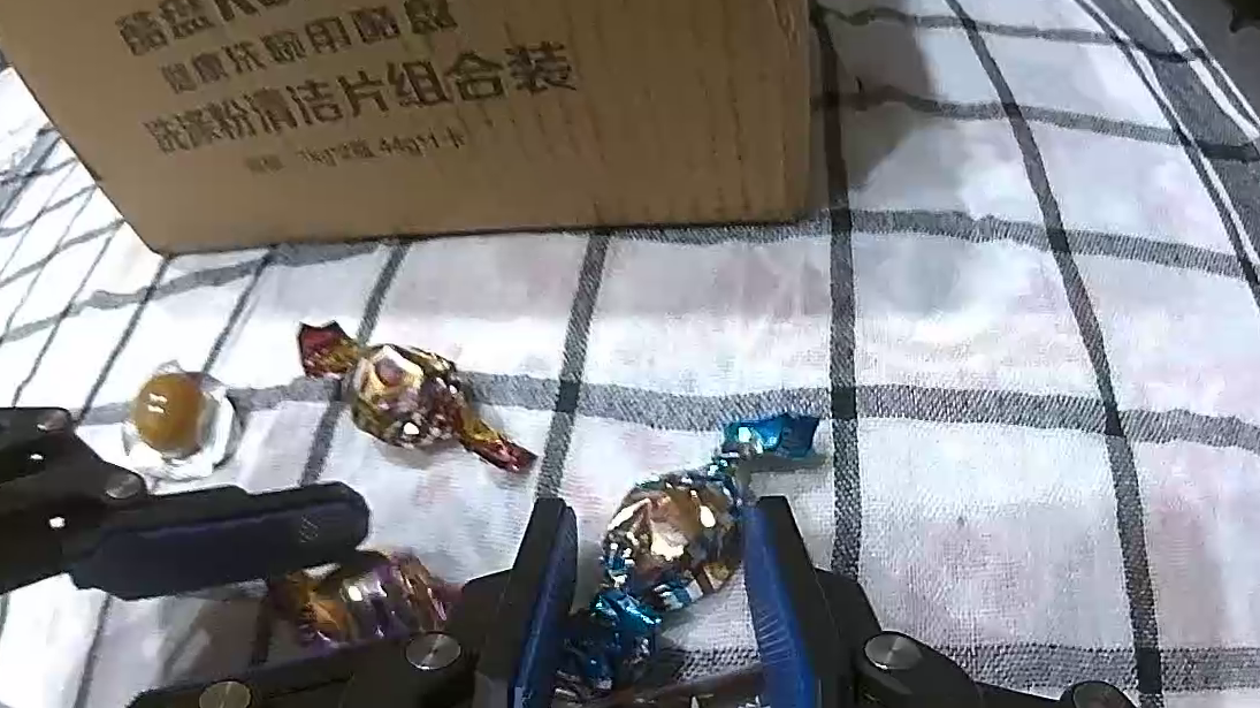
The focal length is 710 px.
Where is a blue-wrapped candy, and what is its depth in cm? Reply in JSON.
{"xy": [671, 549], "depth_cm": 11.6}
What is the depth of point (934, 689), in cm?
7.1
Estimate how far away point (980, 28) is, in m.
0.222
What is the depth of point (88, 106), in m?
0.155
